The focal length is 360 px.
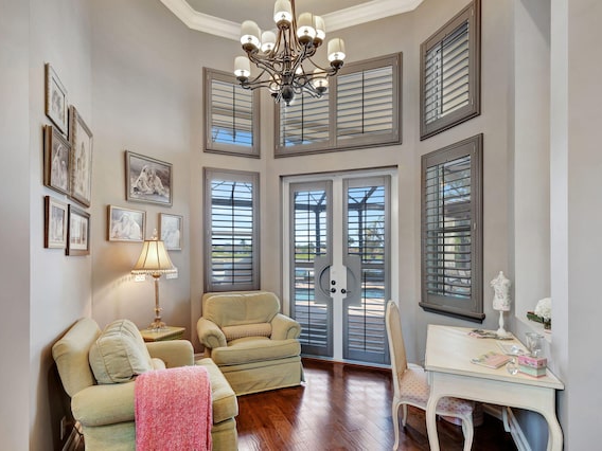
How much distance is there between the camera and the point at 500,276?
2776 millimetres

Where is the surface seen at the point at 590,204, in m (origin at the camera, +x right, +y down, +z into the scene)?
(1.39, -0.10, 1.74)

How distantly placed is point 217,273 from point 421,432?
9.08ft

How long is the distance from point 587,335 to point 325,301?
303 cm

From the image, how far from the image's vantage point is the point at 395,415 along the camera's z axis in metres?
2.60

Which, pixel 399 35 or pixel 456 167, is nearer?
pixel 456 167

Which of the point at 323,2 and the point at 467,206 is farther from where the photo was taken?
the point at 323,2

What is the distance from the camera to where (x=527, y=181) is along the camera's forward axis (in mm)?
2663

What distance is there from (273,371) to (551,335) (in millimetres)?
2505

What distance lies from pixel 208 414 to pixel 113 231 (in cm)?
210

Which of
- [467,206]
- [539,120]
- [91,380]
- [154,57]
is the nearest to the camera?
[91,380]

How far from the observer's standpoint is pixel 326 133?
14.9 ft

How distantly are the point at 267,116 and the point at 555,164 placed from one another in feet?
11.8

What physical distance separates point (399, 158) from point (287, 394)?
2.81 metres

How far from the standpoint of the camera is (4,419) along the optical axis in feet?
5.85

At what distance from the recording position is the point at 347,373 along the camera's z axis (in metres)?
4.13

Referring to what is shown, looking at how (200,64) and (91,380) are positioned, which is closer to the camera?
(91,380)

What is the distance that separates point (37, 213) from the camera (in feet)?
6.38

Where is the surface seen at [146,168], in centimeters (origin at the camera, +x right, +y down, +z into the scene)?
(-163, -60, 381)

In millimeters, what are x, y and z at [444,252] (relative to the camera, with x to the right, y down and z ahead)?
(1390, 262, 3502)

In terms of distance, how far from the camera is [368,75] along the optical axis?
14.2ft

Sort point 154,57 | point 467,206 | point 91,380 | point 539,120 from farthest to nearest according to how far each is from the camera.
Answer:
point 154,57 → point 467,206 → point 539,120 → point 91,380

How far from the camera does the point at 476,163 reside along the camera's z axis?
10.3 feet
